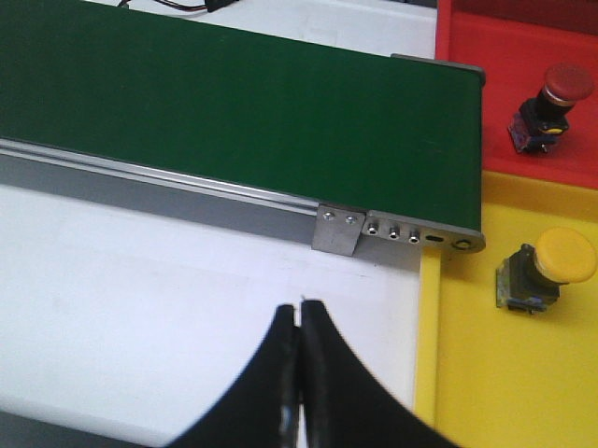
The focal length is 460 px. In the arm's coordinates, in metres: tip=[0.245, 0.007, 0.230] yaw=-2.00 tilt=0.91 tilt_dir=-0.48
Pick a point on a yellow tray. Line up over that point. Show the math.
Yellow tray: pixel (507, 378)
Spot straight below the gripper: (289, 437)
Error right in the picture: about 0.154 m
Error up in the picture: about 0.036 m
Picture right, in the arm's axes = (cos(yaw), sin(yaw)) = (cos(-2.00), sin(-2.00)) = (-0.416, -0.909)
Picture up, in the arm's axes = (-sin(yaw), cos(yaw)) = (0.909, -0.416)
Move = error right * picture right + error up * picture up = 0.154 * (-0.416, -0.909) + 0.036 * (0.909, -0.416) = (-0.031, -0.155) m
Target = tip + move = (0.245, 0.007) + (-0.031, -0.155) = (0.214, -0.148) m
Length of the move = sqrt((-0.031)^2 + (-0.155)^2) = 0.158 m
Lined up to begin with (within 0.02 m)? 0.158 >= 0.02, so no
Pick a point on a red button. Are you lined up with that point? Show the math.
Red button: pixel (570, 83)
Spot straight below the gripper: (289, 437)
Error right in the picture: about 0.222 m
Error up in the picture: about 0.243 m
Picture right, in the arm's axes = (cos(yaw), sin(yaw)) = (cos(-2.00), sin(-2.00)) = (-0.416, -0.909)
Picture up, in the arm's axes = (-sin(yaw), cos(yaw)) = (0.909, -0.416)
Move = error right * picture right + error up * picture up = 0.222 * (-0.416, -0.909) + 0.243 * (0.909, -0.416) = (0.129, -0.303) m
Target = tip + move = (0.245, 0.007) + (0.129, -0.303) = (0.374, -0.296) m
Length of the move = sqrt(0.129^2 + (-0.303)^2) = 0.329 m
Lined up (within 0.02 m)? 0.329 >= 0.02, so no
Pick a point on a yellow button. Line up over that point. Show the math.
Yellow button: pixel (565, 256)
Spot straight below the gripper: (289, 437)
Error right in the picture: about 0.173 m
Error up in the picture: about 0.095 m
Picture right, in the arm's axes = (cos(yaw), sin(yaw)) = (cos(-2.00), sin(-2.00)) = (-0.416, -0.909)
Picture up, in the arm's axes = (-sin(yaw), cos(yaw)) = (0.909, -0.416)
Move = error right * picture right + error up * picture up = 0.173 * (-0.416, -0.909) + 0.095 * (0.909, -0.416) = (0.014, -0.197) m
Target = tip + move = (0.245, 0.007) + (0.014, -0.197) = (0.259, -0.190) m
Length of the move = sqrt(0.014^2 + (-0.197)^2) = 0.197 m
Lined up to begin with (within 0.02 m)? 0.197 >= 0.02, so no
